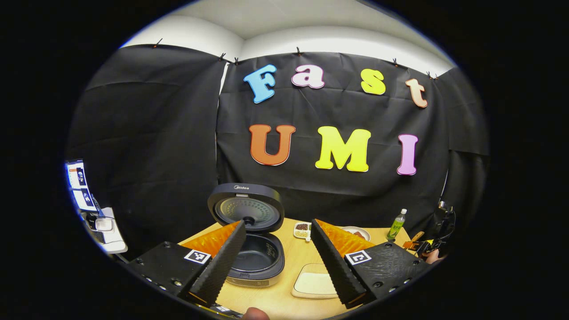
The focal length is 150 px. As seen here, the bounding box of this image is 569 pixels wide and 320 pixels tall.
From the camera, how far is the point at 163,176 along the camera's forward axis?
24.32 inches

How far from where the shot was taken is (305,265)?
38.6 centimetres

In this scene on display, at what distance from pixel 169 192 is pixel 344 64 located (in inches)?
58.70

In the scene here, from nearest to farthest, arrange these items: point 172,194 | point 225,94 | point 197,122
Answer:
point 172,194 → point 197,122 → point 225,94

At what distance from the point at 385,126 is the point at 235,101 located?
105.1 cm

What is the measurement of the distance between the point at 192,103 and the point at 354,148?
108.9cm

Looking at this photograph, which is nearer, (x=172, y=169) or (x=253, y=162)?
(x=172, y=169)

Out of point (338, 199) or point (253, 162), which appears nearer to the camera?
point (338, 199)

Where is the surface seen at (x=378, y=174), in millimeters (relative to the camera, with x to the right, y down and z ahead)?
(579, 83, 731)

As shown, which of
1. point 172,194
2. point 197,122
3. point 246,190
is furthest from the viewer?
point 197,122

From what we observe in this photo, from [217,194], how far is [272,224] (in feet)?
0.671

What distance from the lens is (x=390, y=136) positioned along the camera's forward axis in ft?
2.260

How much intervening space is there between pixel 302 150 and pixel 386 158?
0.543 m

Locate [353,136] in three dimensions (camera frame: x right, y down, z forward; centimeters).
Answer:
(41.7, -17.5, 76.1)

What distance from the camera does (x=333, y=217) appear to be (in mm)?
825

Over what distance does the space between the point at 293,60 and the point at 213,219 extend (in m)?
1.504

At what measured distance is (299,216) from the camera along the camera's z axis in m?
0.875

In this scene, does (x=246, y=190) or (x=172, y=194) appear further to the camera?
(x=172, y=194)

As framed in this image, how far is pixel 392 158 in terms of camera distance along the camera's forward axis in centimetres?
68.8

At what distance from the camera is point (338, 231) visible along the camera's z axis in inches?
4.26

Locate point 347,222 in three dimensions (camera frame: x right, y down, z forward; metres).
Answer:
(0.427, 0.459, 0.804)

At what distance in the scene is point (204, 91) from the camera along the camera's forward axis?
0.781m

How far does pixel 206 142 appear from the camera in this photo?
2.904 ft
